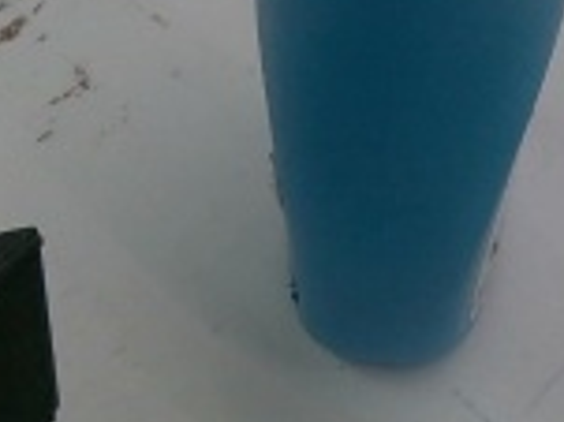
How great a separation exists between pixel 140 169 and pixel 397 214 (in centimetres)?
11.5

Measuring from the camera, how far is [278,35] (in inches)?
4.24

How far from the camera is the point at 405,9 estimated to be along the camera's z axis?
0.091 meters

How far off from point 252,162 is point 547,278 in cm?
8.6

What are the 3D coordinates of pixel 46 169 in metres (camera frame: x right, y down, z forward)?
(-0.065, -0.011, 0.234)

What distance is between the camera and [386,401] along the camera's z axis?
0.624ft

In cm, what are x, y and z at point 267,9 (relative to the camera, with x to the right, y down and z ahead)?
(-0.2, -2.6, 10.6)

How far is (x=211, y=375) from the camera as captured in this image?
0.198 metres

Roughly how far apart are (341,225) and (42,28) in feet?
0.529

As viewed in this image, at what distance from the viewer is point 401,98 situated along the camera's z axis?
106mm

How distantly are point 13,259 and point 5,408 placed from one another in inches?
0.60

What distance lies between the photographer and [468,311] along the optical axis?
17.8 centimetres

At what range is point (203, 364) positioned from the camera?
0.200m

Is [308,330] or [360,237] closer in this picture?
[360,237]

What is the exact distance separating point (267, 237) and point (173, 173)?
34mm

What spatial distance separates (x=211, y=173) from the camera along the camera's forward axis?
228 mm

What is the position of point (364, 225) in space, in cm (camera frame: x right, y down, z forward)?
(1.4, 0.3, 13.6)

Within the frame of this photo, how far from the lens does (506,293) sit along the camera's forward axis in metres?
0.201

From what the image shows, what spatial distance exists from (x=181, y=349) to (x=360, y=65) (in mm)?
118
